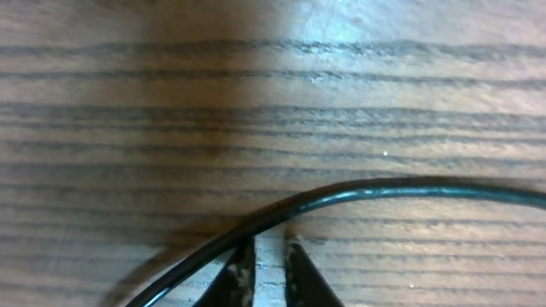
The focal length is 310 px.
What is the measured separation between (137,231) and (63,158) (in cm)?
2.8

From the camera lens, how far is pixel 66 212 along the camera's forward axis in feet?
0.283

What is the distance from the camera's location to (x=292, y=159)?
89 mm

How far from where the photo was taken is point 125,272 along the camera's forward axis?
94 millimetres

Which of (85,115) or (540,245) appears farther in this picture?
(540,245)

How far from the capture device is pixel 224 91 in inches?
3.18

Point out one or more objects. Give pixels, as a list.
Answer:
- cables (368, 193)

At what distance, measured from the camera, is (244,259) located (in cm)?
8.0

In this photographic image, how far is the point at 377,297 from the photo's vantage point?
0.107 meters

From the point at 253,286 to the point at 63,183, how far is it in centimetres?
6.3

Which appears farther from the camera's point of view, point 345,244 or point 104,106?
point 345,244

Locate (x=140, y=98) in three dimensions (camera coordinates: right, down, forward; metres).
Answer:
(-0.034, -0.014, 0.079)

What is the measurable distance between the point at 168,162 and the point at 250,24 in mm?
42

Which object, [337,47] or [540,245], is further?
[540,245]

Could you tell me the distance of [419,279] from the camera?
107mm

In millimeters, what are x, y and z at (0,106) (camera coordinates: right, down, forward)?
(-67, -12, 76)

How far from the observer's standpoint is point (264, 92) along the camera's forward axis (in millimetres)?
82
